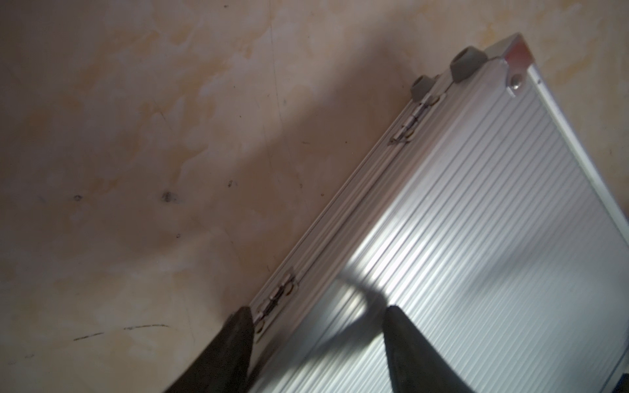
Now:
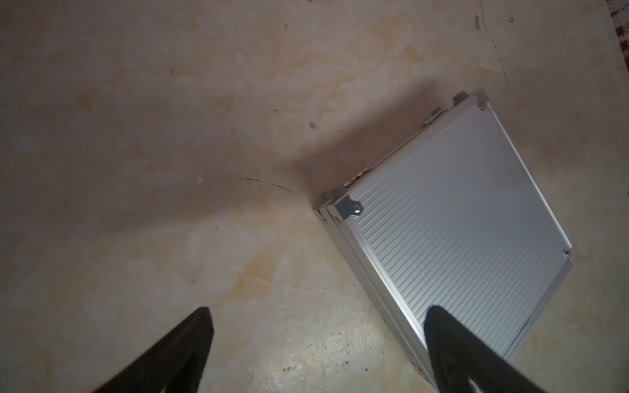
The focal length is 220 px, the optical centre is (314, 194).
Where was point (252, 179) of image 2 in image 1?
[88, 337]
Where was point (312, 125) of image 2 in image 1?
[166, 197]
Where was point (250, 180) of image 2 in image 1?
[85, 340]
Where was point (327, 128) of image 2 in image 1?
[199, 191]
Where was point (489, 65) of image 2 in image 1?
out of view
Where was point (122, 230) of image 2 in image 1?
out of view
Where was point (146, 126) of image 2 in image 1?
out of view
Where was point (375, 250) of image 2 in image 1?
out of view
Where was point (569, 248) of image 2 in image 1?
out of view
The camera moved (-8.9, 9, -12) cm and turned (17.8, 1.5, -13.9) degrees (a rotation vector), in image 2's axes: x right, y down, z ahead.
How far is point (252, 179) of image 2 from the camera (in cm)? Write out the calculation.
Same point in image 1: (88, 337)
Lens distortion: small, but non-square pixels can throw off triangulation
Depth ≈ 21.7 cm
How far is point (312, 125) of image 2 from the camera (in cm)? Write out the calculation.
Same point in image 1: (166, 197)
Lens distortion: small
Corrected for the turn = (166, 197) rotated by (-17.8, -1.5, 13.9) degrees = (149, 229)
Disparity in x = 149 - 312 = -163 px
Pixels from centre = 149 - 314 = -165 px
Depth = (focal length · move right - pixels from centre · move ahead) / disparity = (220 · (-8.9) - (-165) · (-12)) / (-163) = (-1958 - 1980) / (-163) = -3938 / (-163) = 24.2 cm
